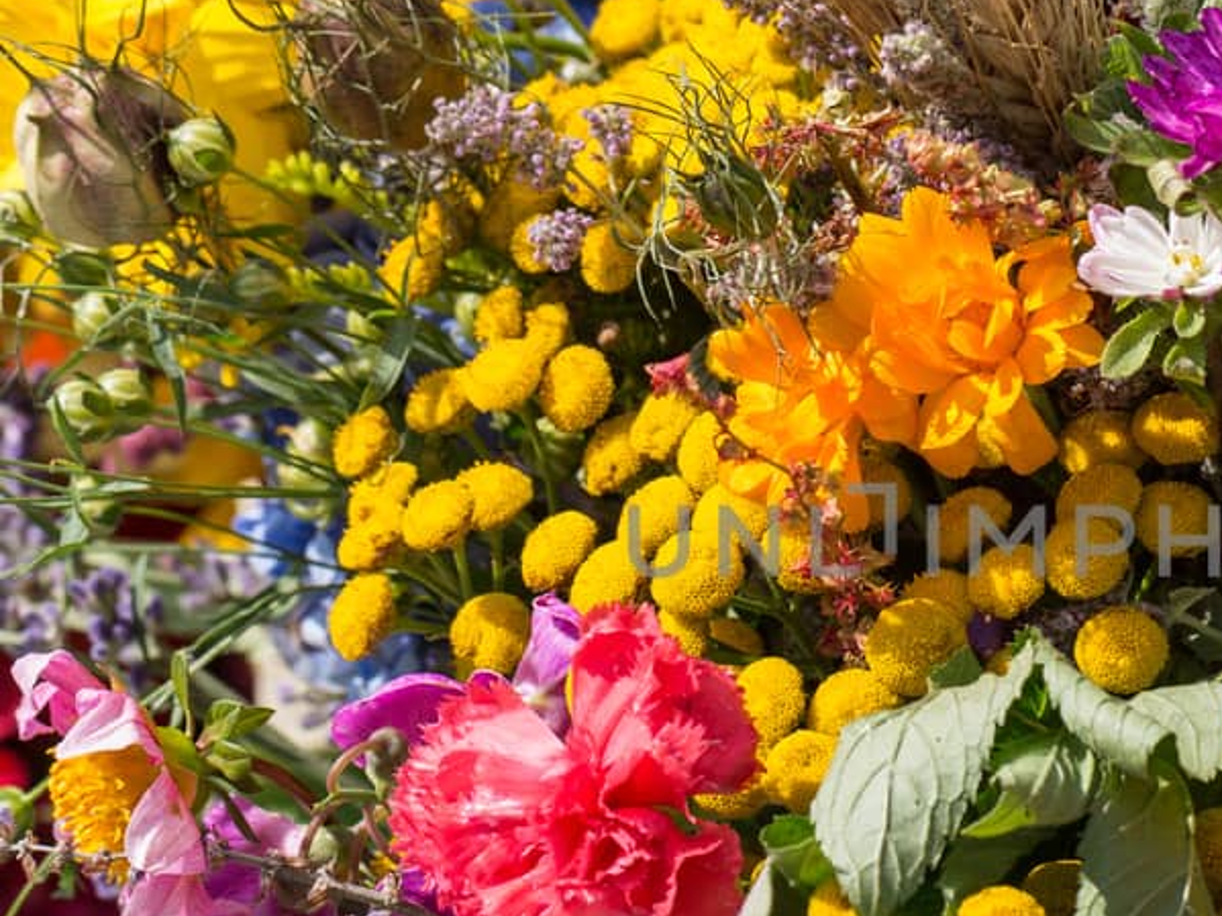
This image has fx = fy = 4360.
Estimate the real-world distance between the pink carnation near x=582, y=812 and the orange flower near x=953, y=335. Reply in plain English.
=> I'd say 62 mm.
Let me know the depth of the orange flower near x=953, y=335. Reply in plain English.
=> Estimated at 450 mm.
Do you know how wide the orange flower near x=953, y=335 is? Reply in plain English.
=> I'd say 31 mm.
